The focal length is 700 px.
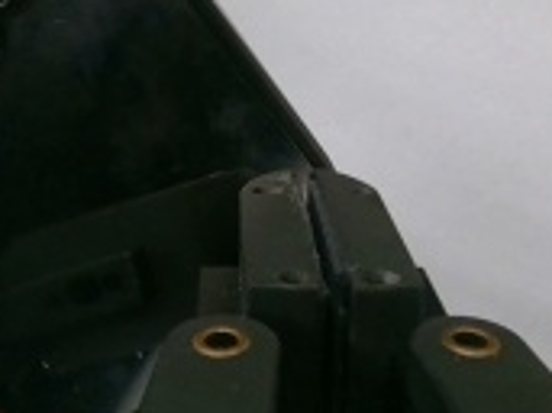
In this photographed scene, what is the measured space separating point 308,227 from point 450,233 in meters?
0.146

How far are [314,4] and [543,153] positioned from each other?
0.142m

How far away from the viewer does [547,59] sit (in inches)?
10.50

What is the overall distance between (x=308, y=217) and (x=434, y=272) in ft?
0.441

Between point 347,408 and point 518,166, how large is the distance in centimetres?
17.9

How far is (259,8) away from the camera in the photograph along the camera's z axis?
0.348 meters

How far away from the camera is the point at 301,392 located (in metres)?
0.081

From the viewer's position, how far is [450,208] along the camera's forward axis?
238 mm

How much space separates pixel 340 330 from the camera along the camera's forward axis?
0.082 meters

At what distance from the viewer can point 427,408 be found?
68mm

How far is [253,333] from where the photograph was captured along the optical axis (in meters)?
0.073

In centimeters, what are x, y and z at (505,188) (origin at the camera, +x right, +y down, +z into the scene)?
(7.6, -0.6, 23.6)

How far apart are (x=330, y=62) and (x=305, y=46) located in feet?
0.065

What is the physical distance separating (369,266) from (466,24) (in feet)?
0.768

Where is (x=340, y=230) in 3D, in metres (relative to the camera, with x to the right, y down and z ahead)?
(0.008, 0.003, 0.093)

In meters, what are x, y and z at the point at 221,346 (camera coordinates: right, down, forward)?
(-0.006, 0.015, 0.074)

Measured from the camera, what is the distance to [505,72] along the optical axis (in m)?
0.269

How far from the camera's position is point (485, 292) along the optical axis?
21.4cm
